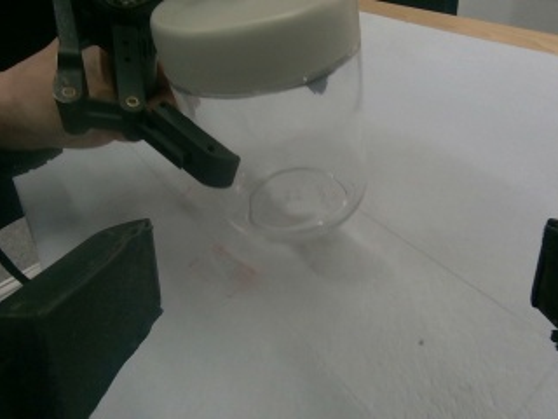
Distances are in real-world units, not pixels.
d(point (65, 48), point (246, 266))	16cm
Euclidean point (496, 173)–point (7, 96)	32cm
point (65, 48) z distance from camera	15cm
point (7, 96) observed depth	23cm
line length point (180, 70) to point (239, 344)	15cm
point (496, 173) z distance from camera	27cm
